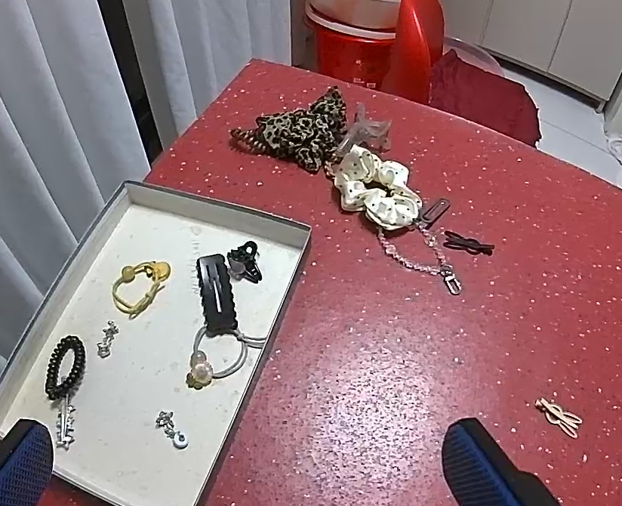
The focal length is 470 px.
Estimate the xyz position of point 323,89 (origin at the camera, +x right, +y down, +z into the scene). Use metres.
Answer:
(0.022, -0.228, 0.623)

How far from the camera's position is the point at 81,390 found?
35.9 cm

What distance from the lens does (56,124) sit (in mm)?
524

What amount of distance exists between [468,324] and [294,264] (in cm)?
17.7

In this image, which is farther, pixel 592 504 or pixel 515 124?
pixel 515 124

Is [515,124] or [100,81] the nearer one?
[100,81]

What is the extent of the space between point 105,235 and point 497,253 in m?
0.413

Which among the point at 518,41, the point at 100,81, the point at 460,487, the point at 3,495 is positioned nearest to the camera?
the point at 3,495

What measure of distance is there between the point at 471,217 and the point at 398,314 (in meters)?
0.157

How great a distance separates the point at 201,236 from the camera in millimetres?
458

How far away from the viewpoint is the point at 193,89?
2.737 feet

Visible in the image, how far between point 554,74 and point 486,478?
1944 millimetres

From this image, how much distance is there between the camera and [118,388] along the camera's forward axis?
0.362 m

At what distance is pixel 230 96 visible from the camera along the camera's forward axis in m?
0.604

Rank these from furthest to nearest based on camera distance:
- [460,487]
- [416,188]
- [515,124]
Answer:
[515,124], [416,188], [460,487]

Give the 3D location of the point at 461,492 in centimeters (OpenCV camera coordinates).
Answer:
(3.9, 5.7, 9.9)

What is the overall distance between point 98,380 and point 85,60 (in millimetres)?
425

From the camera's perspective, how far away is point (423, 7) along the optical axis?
2.890ft

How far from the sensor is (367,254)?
0.461 metres

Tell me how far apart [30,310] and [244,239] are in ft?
1.207

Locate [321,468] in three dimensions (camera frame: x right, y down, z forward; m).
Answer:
(0.012, 0.169, 0.340)

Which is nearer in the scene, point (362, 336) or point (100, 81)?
point (362, 336)

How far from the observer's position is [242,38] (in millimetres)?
938
